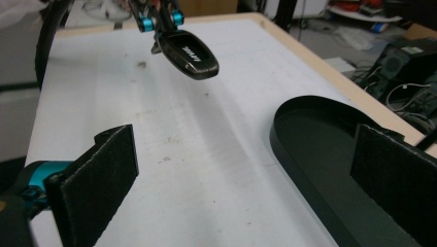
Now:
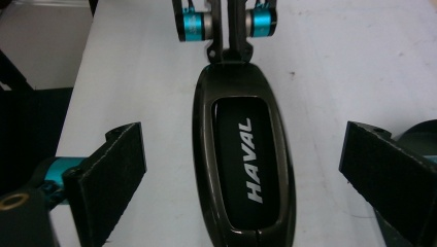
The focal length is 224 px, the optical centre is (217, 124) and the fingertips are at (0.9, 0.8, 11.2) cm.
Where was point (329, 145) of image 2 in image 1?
[241, 130]
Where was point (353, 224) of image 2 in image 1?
[266, 170]
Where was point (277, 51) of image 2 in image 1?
[193, 84]
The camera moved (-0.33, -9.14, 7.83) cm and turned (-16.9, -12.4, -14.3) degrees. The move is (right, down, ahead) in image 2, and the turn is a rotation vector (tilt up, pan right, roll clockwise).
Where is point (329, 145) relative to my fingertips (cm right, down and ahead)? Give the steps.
Same point in image 1: (241, 130)
Lens distortion: small
Without the rotation = (241, 130) rotated by (16.9, 12.4, 14.3) degrees = (300, 74)
Disparity in y = 74 - 145 = -71 px
Pixels from centre = 74 - 124 = -50 px
Depth = (focal length * move down - pixels from centre * move ahead) / disparity = (224 * (-9.14) - (-50) * 7.83) / (-71) = (-2047.36 - (-391.5)) / (-71) = -1655.86 / (-71) = 23.3 cm
Right of the camera = (x - centre x) * depth / focal length = (329 - 217) * 23.3 / 224 = 11.7 cm
Down from the camera = (y - centre y) * depth / focal length = (145 - 124) * 23.3 / 224 = 2.2 cm
Offset = (right, down, depth) - fingertips = (11.7, 2.2, 23.3) - (0.9, 0.8, 11.2) = (10.8, 1.4, 12.1) cm
Would closing now pinch that exact spot? no
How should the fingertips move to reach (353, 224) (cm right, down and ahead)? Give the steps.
Same point in image 1: (266, 170)
Lens distortion: small
Without the rotation = (266, 170) rotated by (16.9, 12.4, 14.3) degrees = (313, 122)
Disparity in y = 122 - 224 = -102 px
Pixels from centre = 122 - 124 = -2 px
Depth = (focal length * move down - pixels from centre * move ahead) / disparity = (224 * (-9.14) - (-2) * 7.83) / (-102) = (-2047.36 - (-15.66)) / (-102) = -2031.7 / (-102) = 19.9 cm
Right of the camera: about 12.1 cm
Down from the camera: about 9.1 cm
Offset = (right, down, depth) - fingertips = (12.1, 9.1, 19.9) - (0.9, 0.8, 11.2) = (11.2, 8.3, 8.7) cm
Would closing now pinch that exact spot? no
